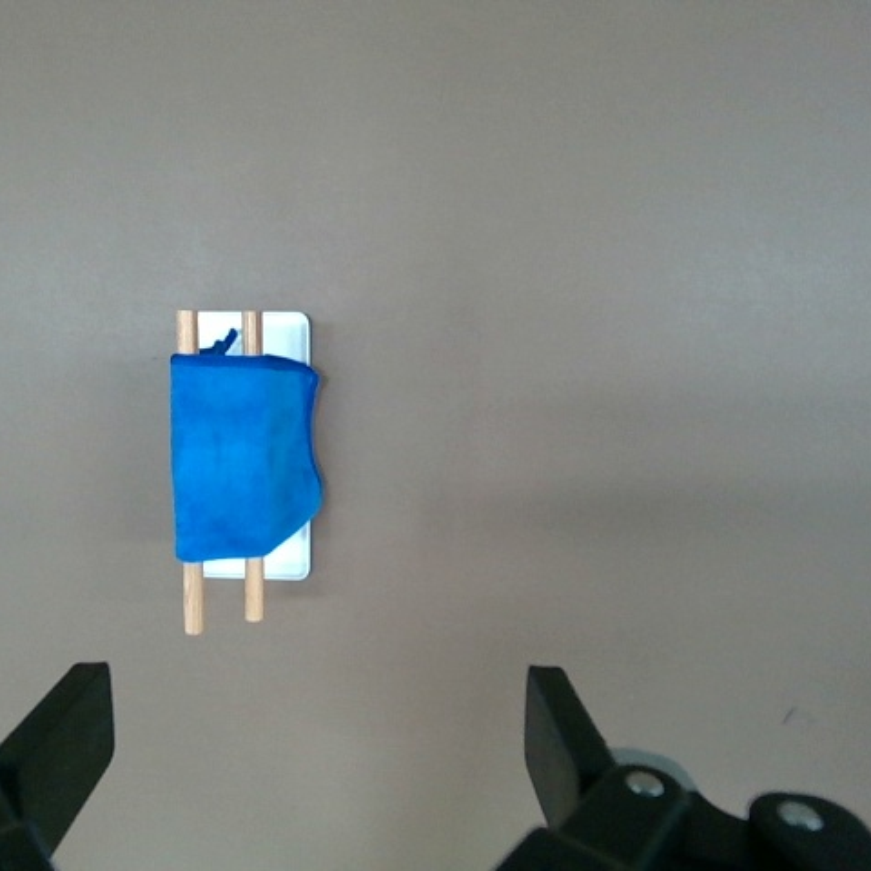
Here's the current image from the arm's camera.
lateral correction for the cloth at column 245, row 481:
Left: 7.8 centimeters.
TCP advance needed to reach the cloth at column 245, row 481:
36.4 centimeters.
